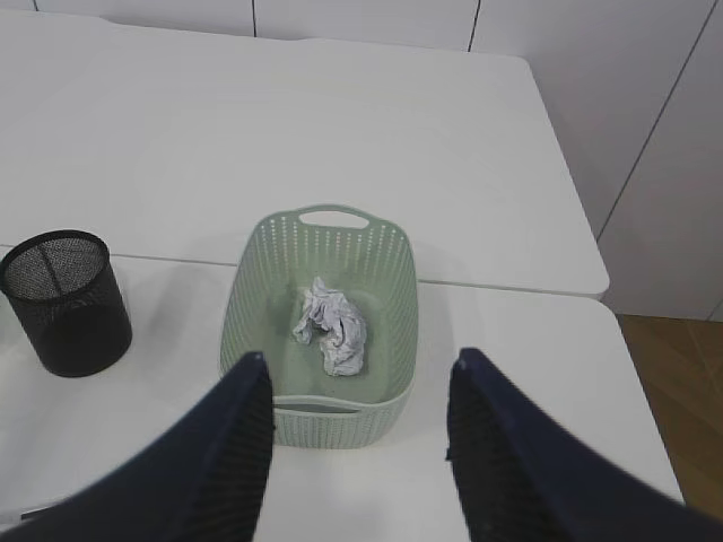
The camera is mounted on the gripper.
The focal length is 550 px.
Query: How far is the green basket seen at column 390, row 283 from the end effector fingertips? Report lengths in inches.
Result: 17.3 in
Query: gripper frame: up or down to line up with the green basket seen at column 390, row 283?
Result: Down
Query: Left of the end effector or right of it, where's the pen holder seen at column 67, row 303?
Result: Left
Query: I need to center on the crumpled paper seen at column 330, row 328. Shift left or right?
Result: Left
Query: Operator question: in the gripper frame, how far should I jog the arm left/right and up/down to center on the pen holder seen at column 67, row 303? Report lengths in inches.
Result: 8.7 in left, then 5.7 in down
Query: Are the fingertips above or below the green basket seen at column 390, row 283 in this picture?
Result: Below
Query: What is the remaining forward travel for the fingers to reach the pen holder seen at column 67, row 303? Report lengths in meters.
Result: 0.286 m
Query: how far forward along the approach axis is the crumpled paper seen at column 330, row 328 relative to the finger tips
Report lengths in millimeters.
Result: 321 mm
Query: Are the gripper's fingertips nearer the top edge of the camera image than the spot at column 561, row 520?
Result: Yes
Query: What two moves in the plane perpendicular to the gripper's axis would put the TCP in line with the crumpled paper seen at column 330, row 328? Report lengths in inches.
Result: 0.8 in left, then 7.7 in down
